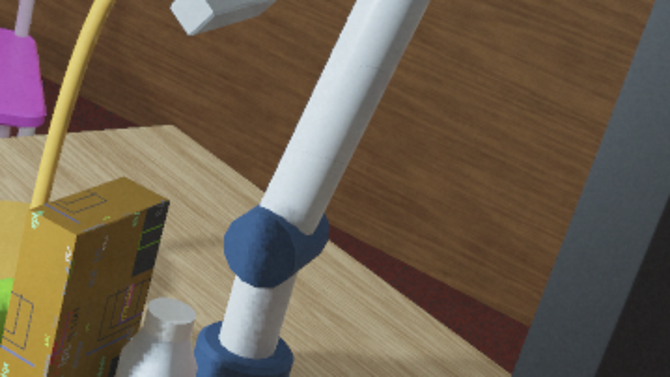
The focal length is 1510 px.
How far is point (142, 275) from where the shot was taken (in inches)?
36.51

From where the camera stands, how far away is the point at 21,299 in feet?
2.866

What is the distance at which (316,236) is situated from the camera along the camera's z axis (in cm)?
102.7

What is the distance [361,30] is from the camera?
3.104 ft

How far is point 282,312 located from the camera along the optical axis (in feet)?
3.421
